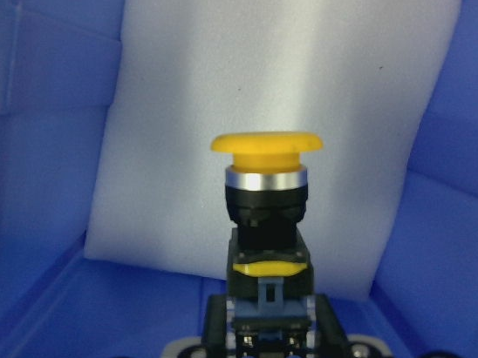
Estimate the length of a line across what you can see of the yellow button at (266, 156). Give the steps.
Actual size ≈ 1.3 cm
Edges: (266, 132), (266, 172)
Apparent size = 172 - 132 = 40 px
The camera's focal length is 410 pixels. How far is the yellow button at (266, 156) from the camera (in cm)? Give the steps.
Distance from the camera = focal length × actual size / apparent size = 410 × 1.3 / 40 = 13.3 cm
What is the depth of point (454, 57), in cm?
21.2
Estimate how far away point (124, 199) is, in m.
0.23
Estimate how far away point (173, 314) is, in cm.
20.6
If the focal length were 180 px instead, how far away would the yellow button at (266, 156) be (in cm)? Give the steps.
Distance from the camera = focal length × actual size / apparent size = 180 × 1.3 / 40 = 5.8 cm
